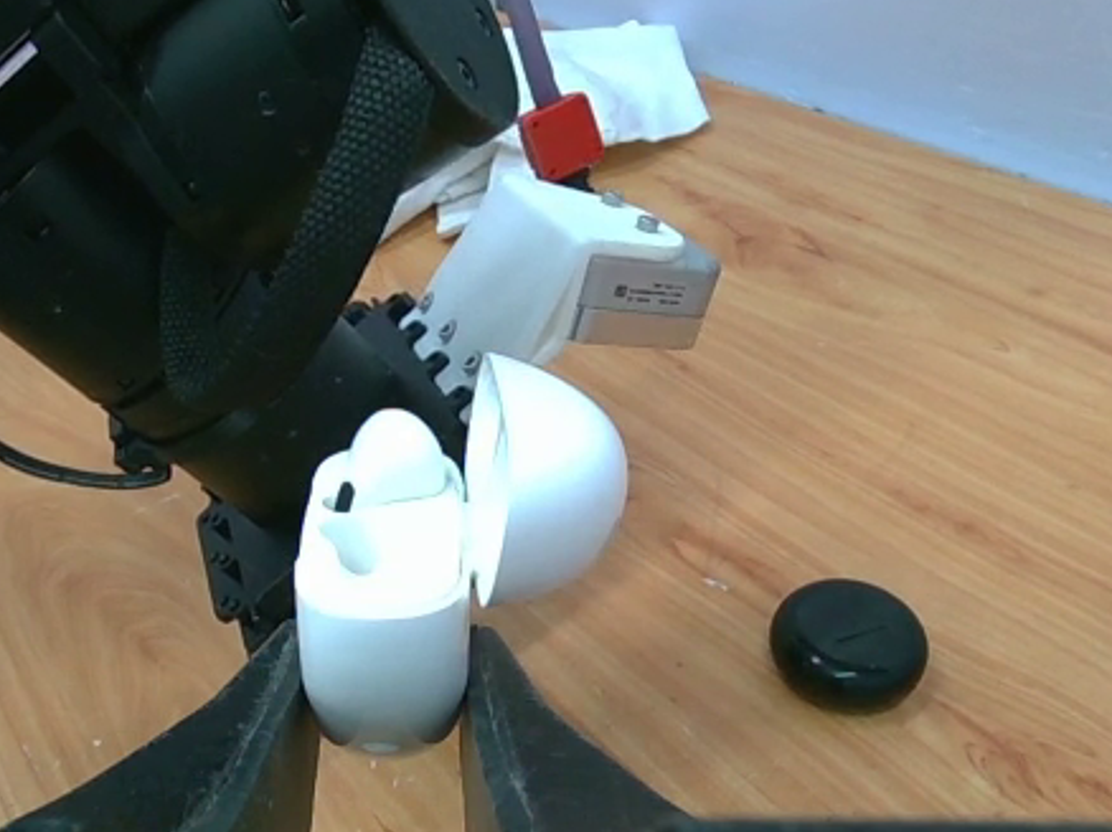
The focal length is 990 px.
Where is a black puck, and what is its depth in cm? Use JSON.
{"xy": [844, 640], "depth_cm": 31.9}
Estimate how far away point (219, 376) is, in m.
0.201
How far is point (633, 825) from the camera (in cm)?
7.7
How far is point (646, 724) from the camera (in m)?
0.329
